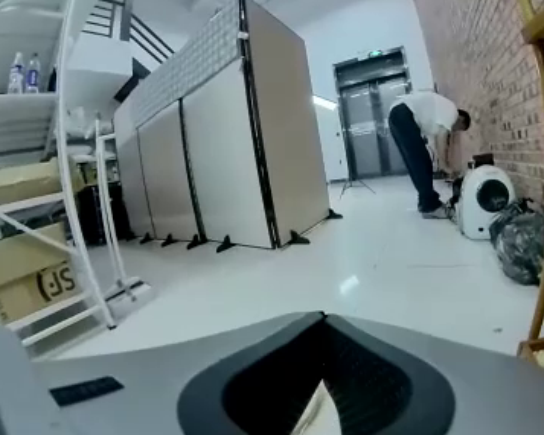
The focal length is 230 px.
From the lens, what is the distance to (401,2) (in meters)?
3.16

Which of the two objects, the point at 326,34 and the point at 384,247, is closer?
the point at 384,247

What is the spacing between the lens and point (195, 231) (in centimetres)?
205.0

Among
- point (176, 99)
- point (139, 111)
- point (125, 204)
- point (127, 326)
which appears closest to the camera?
point (127, 326)

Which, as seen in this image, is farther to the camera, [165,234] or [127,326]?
[165,234]

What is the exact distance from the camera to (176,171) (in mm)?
2037

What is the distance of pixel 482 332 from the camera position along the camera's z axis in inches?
17.36

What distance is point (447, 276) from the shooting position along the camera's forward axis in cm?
75.0

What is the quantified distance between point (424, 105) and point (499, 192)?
907 millimetres

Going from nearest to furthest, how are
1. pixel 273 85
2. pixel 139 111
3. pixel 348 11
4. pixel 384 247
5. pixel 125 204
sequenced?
pixel 384 247
pixel 273 85
pixel 139 111
pixel 125 204
pixel 348 11

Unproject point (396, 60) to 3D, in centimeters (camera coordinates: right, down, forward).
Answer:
(253.5, -343.0, 379.7)

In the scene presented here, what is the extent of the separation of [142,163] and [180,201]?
2.606 ft

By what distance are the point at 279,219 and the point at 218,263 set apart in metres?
0.48

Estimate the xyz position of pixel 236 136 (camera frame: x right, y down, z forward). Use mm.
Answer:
(-241, -525, 1475)

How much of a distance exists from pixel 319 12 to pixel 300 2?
0.56 metres

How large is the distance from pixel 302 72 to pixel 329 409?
7.022 feet

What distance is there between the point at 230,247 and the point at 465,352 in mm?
1782

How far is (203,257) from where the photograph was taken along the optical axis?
1.67 m

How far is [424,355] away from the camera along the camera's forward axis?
0.199ft

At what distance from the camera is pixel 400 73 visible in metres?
3.87

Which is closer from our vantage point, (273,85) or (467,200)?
(467,200)

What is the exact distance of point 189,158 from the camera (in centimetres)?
187.2

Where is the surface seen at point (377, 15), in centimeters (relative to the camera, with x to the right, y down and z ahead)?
(202.1, -436.6, 353.3)
